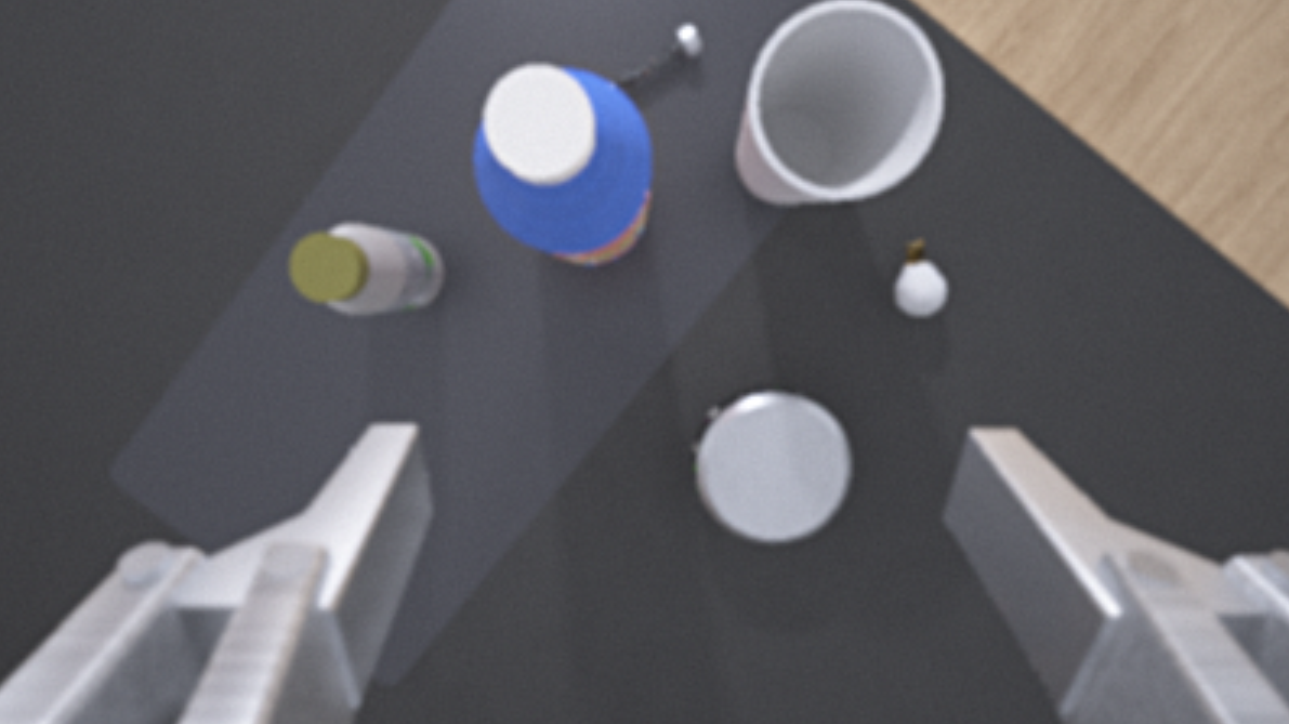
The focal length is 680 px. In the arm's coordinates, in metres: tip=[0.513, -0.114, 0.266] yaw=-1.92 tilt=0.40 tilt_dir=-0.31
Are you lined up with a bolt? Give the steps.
Bolt: at (663, 56)
Spot straight below the gripper: (651, 333)
Gap right in the picture ≈ 0.005 m
Gap up in the picture ≈ 0.153 m
Picture right, in the arm's axes = (cos(yaw), sin(yaw)) = (cos(-1.92), sin(-1.92)) = (-0.342, -0.940)
Picture up, in the arm's axes = (-sin(yaw), cos(yaw)) = (0.940, -0.342)
Move = gap right · picture right + gap up · picture up = 0.005 · (-0.342, -0.940) + 0.153 · (0.940, -0.342) = (0.142, -0.057) m
Goal = tip + move = (0.513, -0.114) + (0.142, -0.057) = (0.655, -0.171) m
Distance to move = √(0.142² + (-0.057)²) = 0.153 m
Lined up (within 0.02 m)? 0.153 ≥ 0.02, so no
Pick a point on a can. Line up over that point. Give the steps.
Can: at (771, 465)
Spot straight below the gripper: (651, 333)
Gap right in the picture ≈ 0.066 m
Gap up in the picture ≈ -0.070 m
Picture right, in the arm's axes = (cos(yaw), sin(yaw)) = (cos(-1.92), sin(-1.92)) = (-0.342, -0.940)
Picture up, in the arm's axes = (-sin(yaw), cos(yaw)) = (0.940, -0.342)
Move = gap right · picture right + gap up · picture up = 0.066 · (-0.342, -0.940) + (-0.070) · (0.940, -0.342) = (-0.088, -0.038) m
Goal = tip + move = (0.513, -0.114) + (-0.088, -0.038) = (0.425, -0.152) m
Distance to move = √((-0.088)² + (-0.038)²) = 0.096 m
Lined up before the move (within 0.02 m)? 0.096 ≥ 0.02, so no
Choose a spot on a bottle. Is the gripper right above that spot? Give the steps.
Bottle: at (550, 147)
Spot straight below the gripper: (651, 333)
Gap right in the picture ≈ -0.033 m
Gap up in the picture ≈ 0.067 m
Picture right, in the arm's axes = (cos(yaw), sin(yaw)) = (cos(-1.92), sin(-1.92)) = (-0.342, -0.940)
Picture up, in the arm's axes = (-sin(yaw), cos(yaw)) = (0.940, -0.342)
Move = gap right · picture right + gap up · picture up = -0.033 · (-0.342, -0.940) + 0.067 · (0.940, -0.342) = (0.074, 0.008) m
Goal = tip + move = (0.513, -0.114) + (0.074, 0.008) = (0.587, -0.106) m
Distance to move = √(0.074² + 0.008²) = 0.074 m
Lined up (within 0.02 m)? 0.074 ≥ 0.02, so no
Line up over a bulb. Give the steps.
Bulb: at (920, 284)
Spot straight below the gripper: (651, 333)
Gap right in the picture ≈ 0.147 m
Gap up in the picture ≈ 0.030 m
Picture right, in the arm's axes = (cos(yaw), sin(yaw)) = (cos(-1.92), sin(-1.92)) = (-0.342, -0.940)
Picture up, in the arm's axes = (-sin(yaw), cos(yaw)) = (0.940, -0.342)
Move = gap right · picture right + gap up · picture up = 0.147 · (-0.342, -0.940) + 0.030 · (0.940, -0.342) = (-0.022, -0.148) m
Goal = tip + move = (0.513, -0.114) + (-0.022, -0.148) = (0.491, -0.262) m
Distance to move = √((-0.022)² + (-0.148)²) = 0.150 m
Lined up before the move (within 0.02 m)? 0.150 ≥ 0.02, so no
